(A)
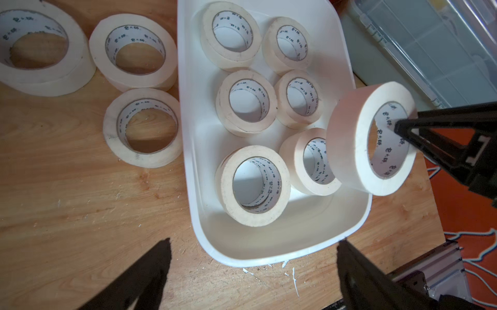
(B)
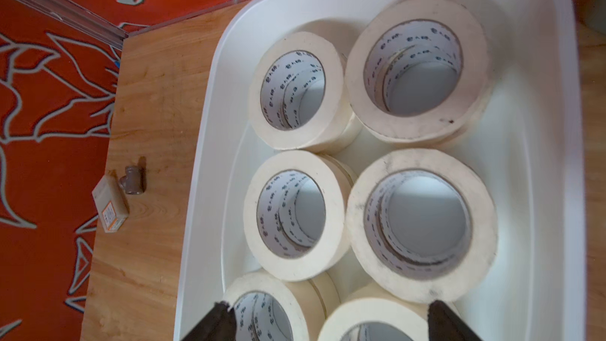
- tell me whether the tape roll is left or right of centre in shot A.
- Left.
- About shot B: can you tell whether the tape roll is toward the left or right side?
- Right.
